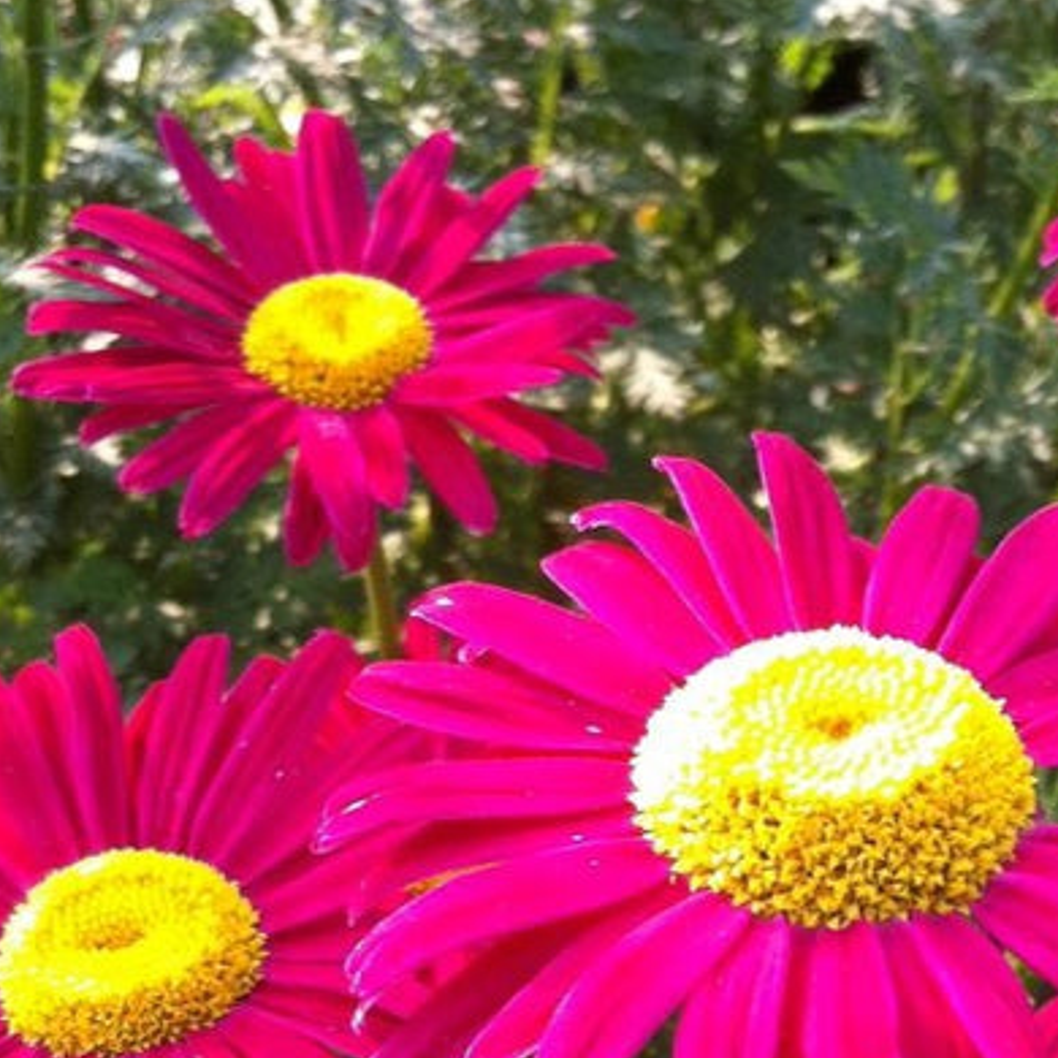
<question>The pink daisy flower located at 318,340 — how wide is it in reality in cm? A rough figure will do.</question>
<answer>Around 5cm.</answer>
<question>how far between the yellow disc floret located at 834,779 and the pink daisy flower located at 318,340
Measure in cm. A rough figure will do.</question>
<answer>Around 9cm.</answer>
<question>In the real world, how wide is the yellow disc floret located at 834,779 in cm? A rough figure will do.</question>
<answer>Around 2cm.</answer>
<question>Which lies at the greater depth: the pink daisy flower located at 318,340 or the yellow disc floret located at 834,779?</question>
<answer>The pink daisy flower.</answer>
